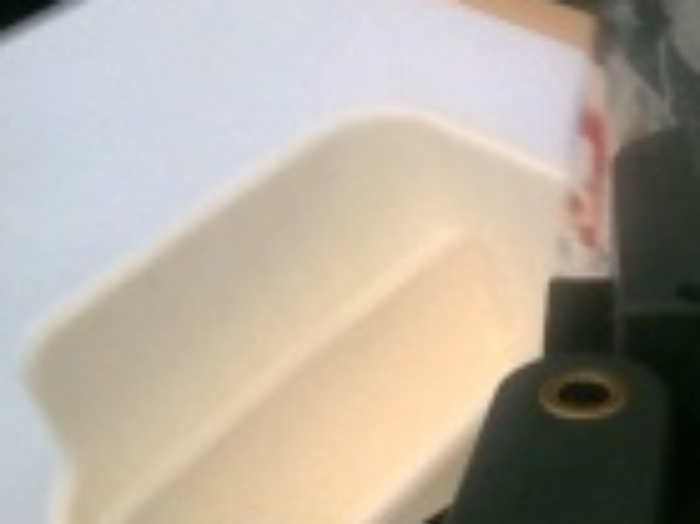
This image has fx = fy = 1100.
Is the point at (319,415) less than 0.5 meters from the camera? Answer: yep
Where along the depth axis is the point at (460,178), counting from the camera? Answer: It's roughly 0.313 meters from the lens.
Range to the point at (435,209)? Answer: Approximately 0.326 meters.
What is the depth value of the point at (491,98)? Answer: Approximately 0.473 meters.
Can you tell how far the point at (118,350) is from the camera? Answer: It's about 0.304 meters away.
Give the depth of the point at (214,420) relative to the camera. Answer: 0.328 meters from the camera.
